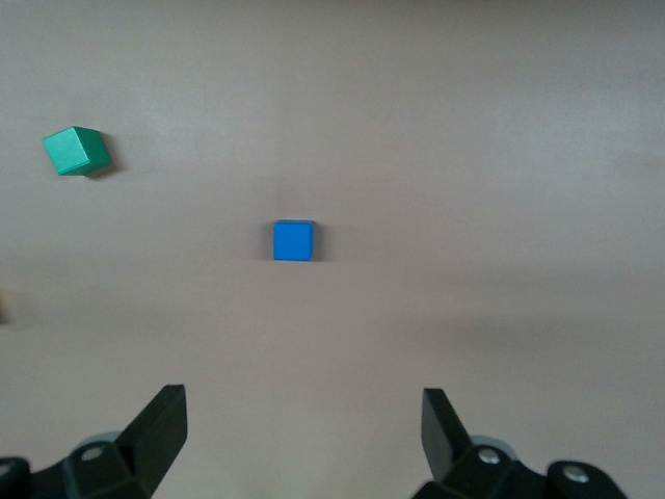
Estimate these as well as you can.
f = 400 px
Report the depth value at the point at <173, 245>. 584 mm
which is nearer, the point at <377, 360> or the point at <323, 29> The point at <323, 29>
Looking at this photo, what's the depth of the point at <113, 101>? 549 mm
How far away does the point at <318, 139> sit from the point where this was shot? 550 mm
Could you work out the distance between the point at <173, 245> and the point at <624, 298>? 661 mm
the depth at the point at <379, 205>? 564 mm
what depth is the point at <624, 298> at 578 mm
